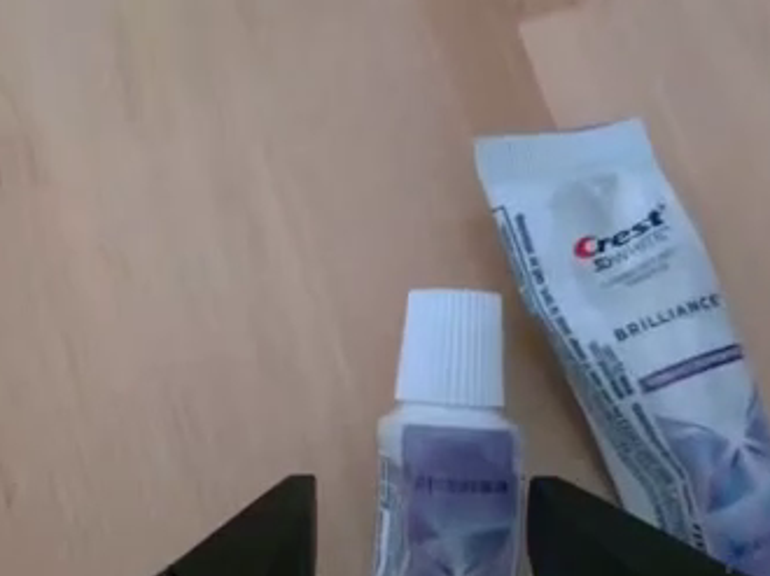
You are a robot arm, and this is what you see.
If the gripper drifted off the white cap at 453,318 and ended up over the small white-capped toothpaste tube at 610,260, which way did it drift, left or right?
Right

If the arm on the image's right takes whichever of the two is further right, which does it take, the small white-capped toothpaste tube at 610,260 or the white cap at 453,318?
The small white-capped toothpaste tube

